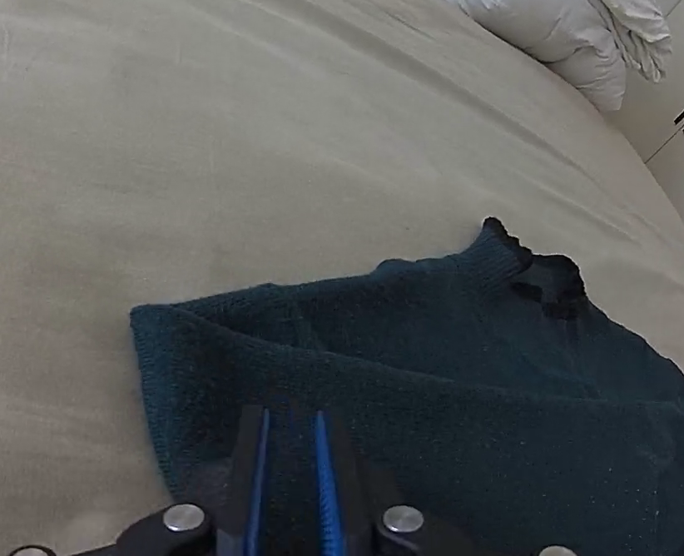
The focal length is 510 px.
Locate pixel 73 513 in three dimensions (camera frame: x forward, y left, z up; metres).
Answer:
(0.097, 0.061, -0.055)

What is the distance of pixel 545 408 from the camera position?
21.7 cm

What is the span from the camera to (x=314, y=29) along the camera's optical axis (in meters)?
0.375

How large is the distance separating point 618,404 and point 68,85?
33.1 centimetres

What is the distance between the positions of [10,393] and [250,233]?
0.109 meters

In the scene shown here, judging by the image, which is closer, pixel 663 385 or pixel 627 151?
pixel 663 385

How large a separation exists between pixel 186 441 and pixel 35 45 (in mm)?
188

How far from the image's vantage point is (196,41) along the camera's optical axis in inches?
10.26

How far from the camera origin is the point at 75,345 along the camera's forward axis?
0.403 ft

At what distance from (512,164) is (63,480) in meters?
0.436

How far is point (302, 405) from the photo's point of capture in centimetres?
15.1

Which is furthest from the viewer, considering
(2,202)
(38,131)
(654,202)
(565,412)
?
(654,202)

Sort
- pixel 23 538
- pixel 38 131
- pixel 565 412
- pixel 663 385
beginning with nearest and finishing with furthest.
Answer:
pixel 23 538, pixel 38 131, pixel 565 412, pixel 663 385

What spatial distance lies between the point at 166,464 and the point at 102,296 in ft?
0.174

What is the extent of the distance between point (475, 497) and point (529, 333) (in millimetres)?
117

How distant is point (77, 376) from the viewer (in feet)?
0.389

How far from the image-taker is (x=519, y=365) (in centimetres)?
23.4

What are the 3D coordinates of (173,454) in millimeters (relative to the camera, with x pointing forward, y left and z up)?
(118, 42, -45)

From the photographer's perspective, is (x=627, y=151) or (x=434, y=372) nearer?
(x=434, y=372)

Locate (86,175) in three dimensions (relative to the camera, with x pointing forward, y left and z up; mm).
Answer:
(159, 88, 36)

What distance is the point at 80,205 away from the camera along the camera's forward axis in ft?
0.493

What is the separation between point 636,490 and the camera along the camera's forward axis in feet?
0.736

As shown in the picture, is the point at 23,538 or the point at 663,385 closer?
the point at 23,538
